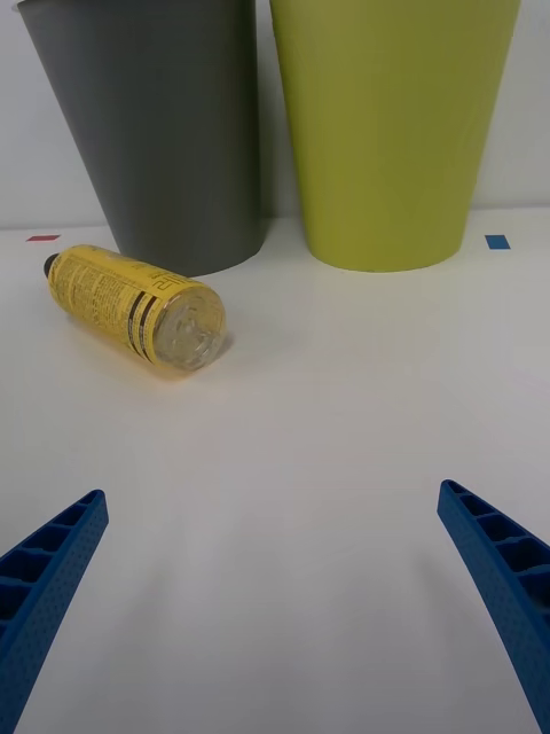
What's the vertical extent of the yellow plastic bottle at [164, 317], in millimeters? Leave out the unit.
66
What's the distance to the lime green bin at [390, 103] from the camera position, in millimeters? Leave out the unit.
327
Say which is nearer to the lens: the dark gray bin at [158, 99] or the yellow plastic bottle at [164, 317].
yellow plastic bottle
